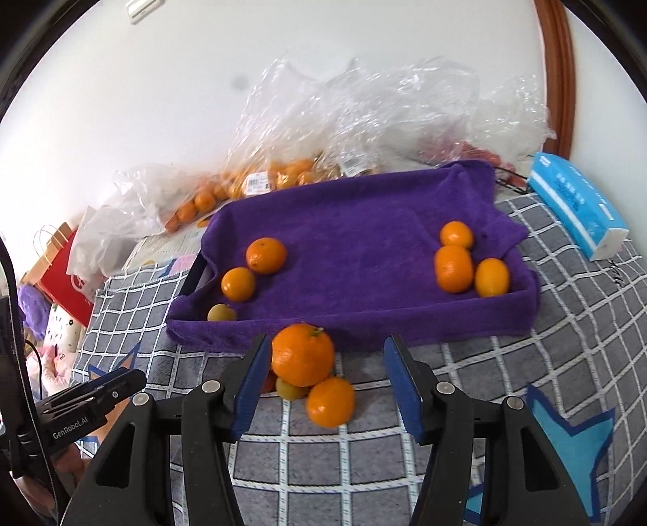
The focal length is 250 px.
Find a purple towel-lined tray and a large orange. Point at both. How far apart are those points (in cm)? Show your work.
Purple towel-lined tray: pixel (364, 227), depth ≈ 27.8 cm
Large orange: pixel (302, 354), depth ≈ 14.5 cm
Difference across the image ≈ 11.8 cm
Depth difference = 27.8 - 14.5 = 13.3 cm
Distance = √(difference across the image² + depth difference²) = √(11.8² + 13.3²) = 17.8 cm
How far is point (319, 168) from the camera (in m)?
0.332
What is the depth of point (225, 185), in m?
0.408
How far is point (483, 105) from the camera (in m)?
0.314
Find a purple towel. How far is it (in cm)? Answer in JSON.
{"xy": [364, 251], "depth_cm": 25.3}
